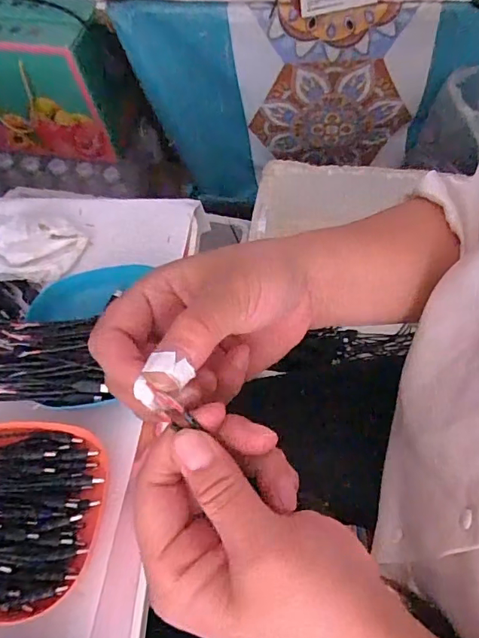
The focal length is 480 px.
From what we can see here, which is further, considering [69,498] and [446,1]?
[446,1]

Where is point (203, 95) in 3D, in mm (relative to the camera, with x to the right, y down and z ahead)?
(-49, -404, 890)

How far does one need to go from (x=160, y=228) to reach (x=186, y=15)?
15.95 inches

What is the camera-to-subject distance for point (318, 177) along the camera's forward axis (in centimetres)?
87.0

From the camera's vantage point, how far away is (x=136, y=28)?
770 mm

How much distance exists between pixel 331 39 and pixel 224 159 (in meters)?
0.338

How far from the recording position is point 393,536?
0.307m

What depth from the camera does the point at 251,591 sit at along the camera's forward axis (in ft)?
0.572

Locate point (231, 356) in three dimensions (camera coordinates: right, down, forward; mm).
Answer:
(0, 19, 250)

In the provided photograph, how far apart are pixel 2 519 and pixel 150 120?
774 mm

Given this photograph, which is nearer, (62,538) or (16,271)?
(62,538)

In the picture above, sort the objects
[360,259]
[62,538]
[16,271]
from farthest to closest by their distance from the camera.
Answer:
[16,271] → [62,538] → [360,259]

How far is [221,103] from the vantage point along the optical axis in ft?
2.957

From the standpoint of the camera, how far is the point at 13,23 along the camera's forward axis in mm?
883

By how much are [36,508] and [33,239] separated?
270mm

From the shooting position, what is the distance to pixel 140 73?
0.850 meters

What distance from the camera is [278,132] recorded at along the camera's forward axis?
0.912 meters

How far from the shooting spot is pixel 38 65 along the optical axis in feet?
2.934

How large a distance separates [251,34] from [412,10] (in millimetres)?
250

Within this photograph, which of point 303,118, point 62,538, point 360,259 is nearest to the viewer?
point 360,259

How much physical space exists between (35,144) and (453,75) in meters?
0.806

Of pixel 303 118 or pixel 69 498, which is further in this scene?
pixel 303 118

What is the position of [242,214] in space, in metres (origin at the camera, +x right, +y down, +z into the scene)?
(0.026, -0.241, 1.115)
